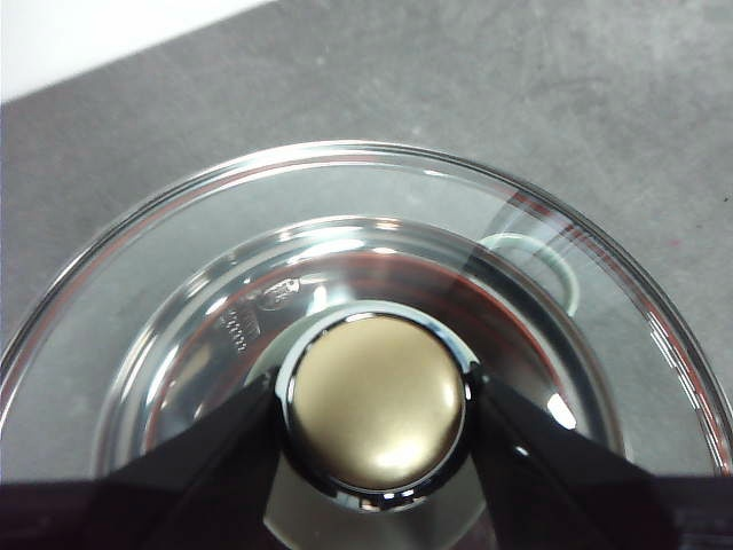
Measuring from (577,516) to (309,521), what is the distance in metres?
0.066

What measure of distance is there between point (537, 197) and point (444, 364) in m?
0.103

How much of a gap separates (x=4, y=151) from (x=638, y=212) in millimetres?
606

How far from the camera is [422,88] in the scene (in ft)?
1.894

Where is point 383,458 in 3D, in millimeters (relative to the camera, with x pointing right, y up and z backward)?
(2, -36, -103)

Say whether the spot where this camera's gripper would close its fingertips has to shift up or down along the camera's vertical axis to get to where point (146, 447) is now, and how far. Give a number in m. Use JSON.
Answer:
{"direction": "down", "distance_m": 0.030}

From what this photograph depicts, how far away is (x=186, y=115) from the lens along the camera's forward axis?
532 mm

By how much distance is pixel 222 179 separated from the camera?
18.8 cm

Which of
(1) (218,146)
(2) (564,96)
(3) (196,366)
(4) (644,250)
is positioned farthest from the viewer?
(2) (564,96)

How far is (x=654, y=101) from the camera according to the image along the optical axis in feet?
1.930

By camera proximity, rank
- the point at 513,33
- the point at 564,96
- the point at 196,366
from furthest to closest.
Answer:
the point at 513,33 > the point at 564,96 > the point at 196,366

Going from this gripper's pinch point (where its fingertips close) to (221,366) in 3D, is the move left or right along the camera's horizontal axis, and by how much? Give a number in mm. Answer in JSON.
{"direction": "left", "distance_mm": 53}

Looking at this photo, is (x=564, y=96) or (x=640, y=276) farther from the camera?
(x=564, y=96)

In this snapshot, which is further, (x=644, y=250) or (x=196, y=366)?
(x=644, y=250)

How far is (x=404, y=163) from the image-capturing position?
0.196 metres

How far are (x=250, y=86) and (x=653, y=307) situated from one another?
1.630 feet

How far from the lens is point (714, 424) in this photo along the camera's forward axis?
164 mm

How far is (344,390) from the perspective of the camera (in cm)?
10.8

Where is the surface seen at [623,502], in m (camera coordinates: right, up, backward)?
(0.030, -0.027, -0.062)

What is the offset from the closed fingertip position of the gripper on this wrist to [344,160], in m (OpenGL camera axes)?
(-0.011, 0.070, -0.062)

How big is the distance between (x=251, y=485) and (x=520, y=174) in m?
0.470

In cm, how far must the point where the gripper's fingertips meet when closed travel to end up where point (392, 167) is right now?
9.3

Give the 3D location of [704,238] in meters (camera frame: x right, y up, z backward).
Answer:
(0.307, 0.034, -0.487)

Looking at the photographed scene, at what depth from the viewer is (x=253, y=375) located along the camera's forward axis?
0.136 meters

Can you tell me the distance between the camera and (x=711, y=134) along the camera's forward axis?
56.3 centimetres
